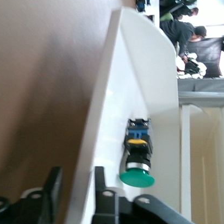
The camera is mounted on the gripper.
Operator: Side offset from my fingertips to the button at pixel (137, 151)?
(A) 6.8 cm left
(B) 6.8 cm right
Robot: (B)
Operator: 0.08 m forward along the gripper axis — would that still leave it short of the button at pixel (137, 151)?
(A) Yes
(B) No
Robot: (A)
